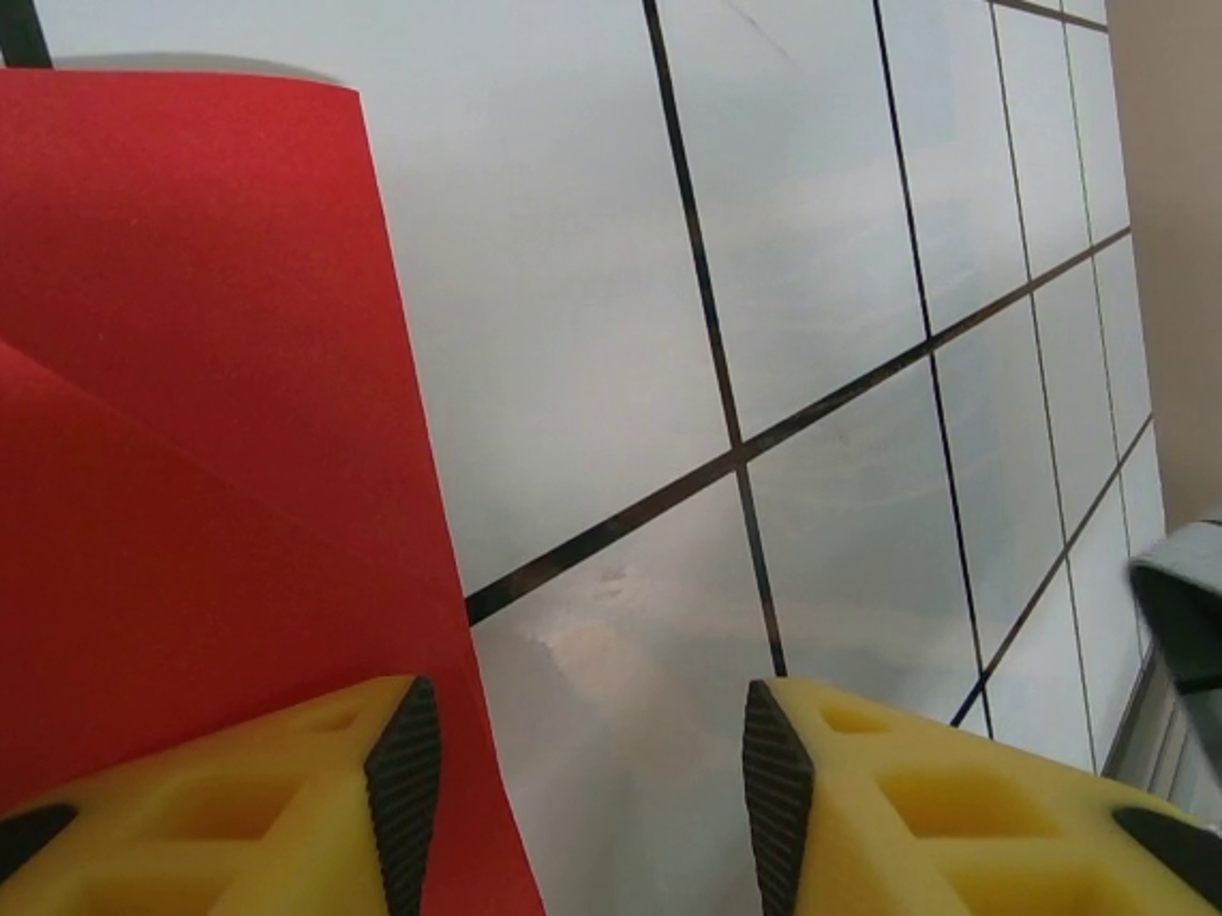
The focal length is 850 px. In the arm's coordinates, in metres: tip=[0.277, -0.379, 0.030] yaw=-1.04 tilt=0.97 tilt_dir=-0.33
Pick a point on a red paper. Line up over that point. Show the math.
Red paper: at (176, 531)
Where the gripper would land: (467, 687)
Offset right in the picture: about -0.037 m
Offset up in the picture: about 0.020 m
Picture right, in the arm's axes = (cos(yaw), sin(yaw)) = (cos(-1.04), sin(-1.04)) = (0.506, -0.862)
Picture up, in the arm's axes = (-sin(yaw), cos(yaw)) = (0.862, 0.506)
Move = offset right * picture right + offset up * picture up = -0.037 * (0.506, -0.862) + 0.020 * (0.862, 0.506) = (-0.001, 0.042) m
Goal = tip + move = (0.277, -0.379) + (-0.001, 0.042) = (0.276, -0.337) m
Distance to move = sqrt((-0.001)^2 + 0.042^2) = 0.042 m
Lined up already (within 0.02 m)? 0.042 >= 0.02, so no
